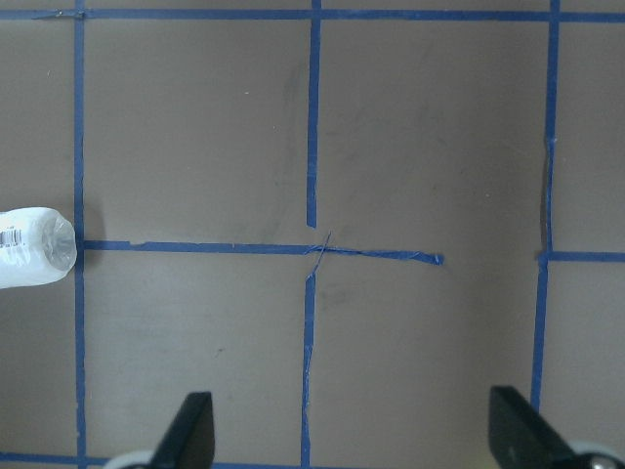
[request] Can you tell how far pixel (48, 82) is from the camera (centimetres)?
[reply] 46.7
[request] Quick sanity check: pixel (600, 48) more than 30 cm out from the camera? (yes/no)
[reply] yes
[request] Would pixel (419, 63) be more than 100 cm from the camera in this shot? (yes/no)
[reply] no
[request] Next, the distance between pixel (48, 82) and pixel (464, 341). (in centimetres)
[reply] 50.7
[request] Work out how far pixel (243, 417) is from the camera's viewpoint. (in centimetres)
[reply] 48.3
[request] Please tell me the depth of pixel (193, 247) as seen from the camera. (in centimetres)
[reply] 47.3
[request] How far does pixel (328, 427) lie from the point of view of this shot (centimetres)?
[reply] 48.0
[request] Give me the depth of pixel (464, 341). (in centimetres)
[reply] 47.1
